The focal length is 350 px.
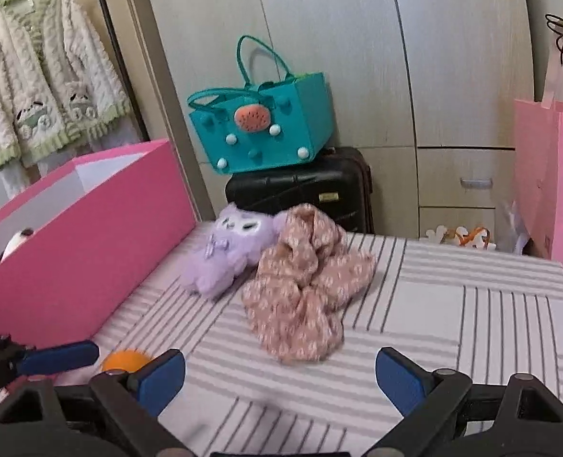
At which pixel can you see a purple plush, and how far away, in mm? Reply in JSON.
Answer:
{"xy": [230, 243], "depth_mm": 305}

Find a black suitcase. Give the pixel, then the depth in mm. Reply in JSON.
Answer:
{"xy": [307, 186], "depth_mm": 851}

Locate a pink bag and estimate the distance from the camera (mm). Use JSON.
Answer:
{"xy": [556, 181], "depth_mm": 436}

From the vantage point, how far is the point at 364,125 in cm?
94.7

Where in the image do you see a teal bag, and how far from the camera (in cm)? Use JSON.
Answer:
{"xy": [264, 123], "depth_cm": 81.3}

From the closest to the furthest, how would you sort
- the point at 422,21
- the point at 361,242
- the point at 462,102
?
the point at 361,242, the point at 422,21, the point at 462,102

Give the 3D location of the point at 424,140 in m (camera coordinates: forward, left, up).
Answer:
(0.908, -0.387, 0.250)

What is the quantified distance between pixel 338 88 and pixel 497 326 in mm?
836

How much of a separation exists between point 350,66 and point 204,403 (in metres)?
0.89

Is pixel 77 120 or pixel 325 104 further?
pixel 77 120

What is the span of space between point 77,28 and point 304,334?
1319mm

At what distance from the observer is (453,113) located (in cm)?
83.9

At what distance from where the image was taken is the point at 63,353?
183 millimetres

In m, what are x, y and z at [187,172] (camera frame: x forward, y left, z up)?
(1.371, 0.369, 0.225)

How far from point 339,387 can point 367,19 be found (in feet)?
2.91

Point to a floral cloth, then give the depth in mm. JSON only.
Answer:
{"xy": [307, 286], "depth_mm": 242}

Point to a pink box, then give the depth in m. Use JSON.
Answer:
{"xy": [67, 253], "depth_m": 0.258}

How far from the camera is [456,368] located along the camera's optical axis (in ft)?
0.62

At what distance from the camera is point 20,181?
961 mm

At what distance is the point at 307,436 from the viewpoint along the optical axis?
0.17 metres

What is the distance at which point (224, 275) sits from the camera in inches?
11.29

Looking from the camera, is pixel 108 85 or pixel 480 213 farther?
pixel 108 85

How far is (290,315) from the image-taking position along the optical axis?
22.9 cm
